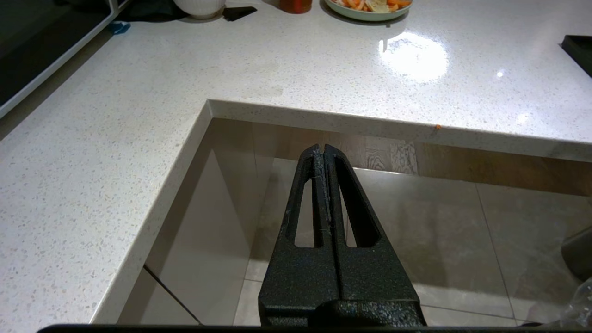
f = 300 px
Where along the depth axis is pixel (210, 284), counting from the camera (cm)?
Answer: About 65.1 cm
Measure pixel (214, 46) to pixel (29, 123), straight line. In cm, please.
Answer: About 29.1 cm
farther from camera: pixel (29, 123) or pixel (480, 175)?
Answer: Pixel (480, 175)
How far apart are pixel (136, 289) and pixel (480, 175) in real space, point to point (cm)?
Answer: About 160.8 cm
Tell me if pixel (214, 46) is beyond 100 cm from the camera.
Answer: No
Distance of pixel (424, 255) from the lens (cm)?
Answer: About 121.7 cm
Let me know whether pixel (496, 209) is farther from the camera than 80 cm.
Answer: Yes
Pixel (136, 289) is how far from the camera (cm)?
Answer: About 34.7 cm
